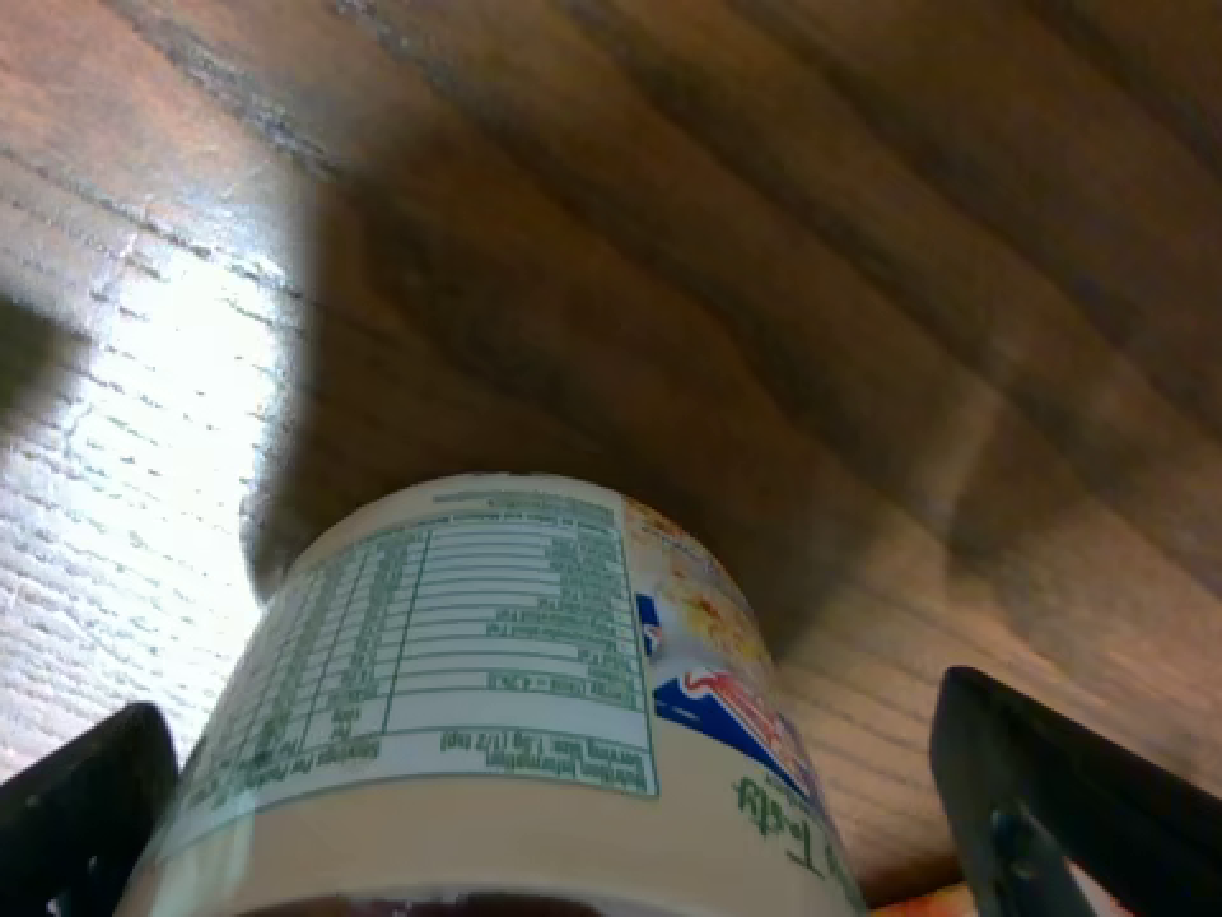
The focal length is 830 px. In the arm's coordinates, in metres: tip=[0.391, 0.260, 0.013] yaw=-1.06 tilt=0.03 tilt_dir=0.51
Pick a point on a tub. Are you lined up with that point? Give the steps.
Tub: at (518, 701)
Where the gripper would land: (532, 645)
Error right in the image ≈ -0.001 m
Error up in the image ≈ 0.026 m (as if seen from straight overhead; perspective puts the point's pixel below the landing spot)
Image right, in the arm's axes = (cos(yaw), sin(yaw)) = (cos(-1.06), sin(-1.06)) = (0.489, -0.872)
Image up, in the arm's axes = (-sin(yaw), cos(yaw)) = (0.872, 0.489)
Move = error right × image right + error up × image up = -0.001 × (0.489, -0.872) + 0.026 × (0.872, 0.489) = (0.022, 0.014) m
Goal = tip + move = (0.391, 0.260) + (0.022, 0.014) = (0.413, 0.274) m
Length of the move = √(0.022² + 0.014²) = 0.026 m
Lined up (within 0.02 m)? 0.026 ≥ 0.02, so no
